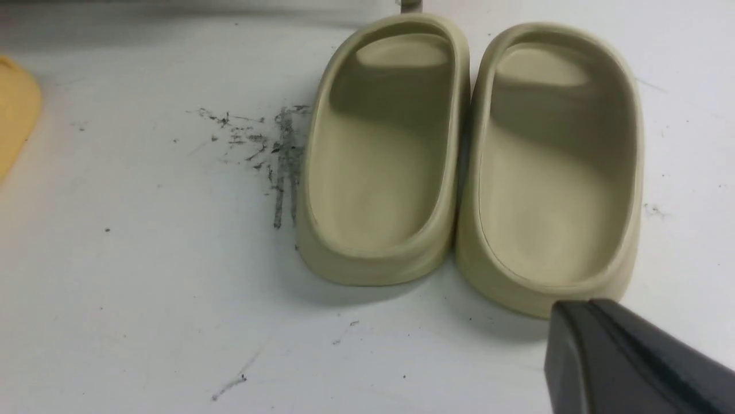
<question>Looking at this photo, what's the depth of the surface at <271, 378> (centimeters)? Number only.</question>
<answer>24.2</answer>
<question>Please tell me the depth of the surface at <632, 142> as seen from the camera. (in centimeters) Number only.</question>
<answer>29.4</answer>
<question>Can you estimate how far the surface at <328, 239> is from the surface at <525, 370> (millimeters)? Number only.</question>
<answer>112</answer>
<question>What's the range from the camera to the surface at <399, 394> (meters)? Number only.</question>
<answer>0.234</answer>
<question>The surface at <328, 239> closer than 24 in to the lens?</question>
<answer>Yes.</answer>
